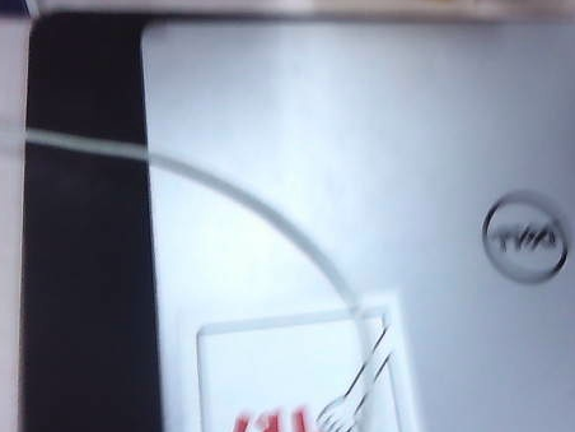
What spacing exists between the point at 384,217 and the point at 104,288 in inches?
4.86

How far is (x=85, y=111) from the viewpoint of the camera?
0.27 m

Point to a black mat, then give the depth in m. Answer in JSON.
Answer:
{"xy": [84, 246], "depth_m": 0.250}

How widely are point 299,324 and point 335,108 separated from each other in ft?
0.33

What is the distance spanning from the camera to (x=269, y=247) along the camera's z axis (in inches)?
9.48

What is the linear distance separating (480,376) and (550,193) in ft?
0.30

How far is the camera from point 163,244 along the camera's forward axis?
23.7 cm

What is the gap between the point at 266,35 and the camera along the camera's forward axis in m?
0.27

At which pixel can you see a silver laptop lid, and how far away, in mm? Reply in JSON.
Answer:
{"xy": [459, 181], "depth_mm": 261}

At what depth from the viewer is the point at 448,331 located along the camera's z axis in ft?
0.79

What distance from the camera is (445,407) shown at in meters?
0.23

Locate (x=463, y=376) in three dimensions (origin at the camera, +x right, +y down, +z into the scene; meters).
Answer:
(0.072, 0.066, 0.234)

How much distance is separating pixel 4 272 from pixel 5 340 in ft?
0.09

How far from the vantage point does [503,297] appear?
9.72 inches

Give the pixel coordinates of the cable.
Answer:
[232,195]

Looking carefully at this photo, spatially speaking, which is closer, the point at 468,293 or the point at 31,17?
the point at 468,293

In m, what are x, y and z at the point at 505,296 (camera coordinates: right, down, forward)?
(0.094, 0.035, 0.247)

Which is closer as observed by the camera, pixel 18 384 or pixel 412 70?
pixel 18 384

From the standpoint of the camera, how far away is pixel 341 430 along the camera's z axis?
0.728ft
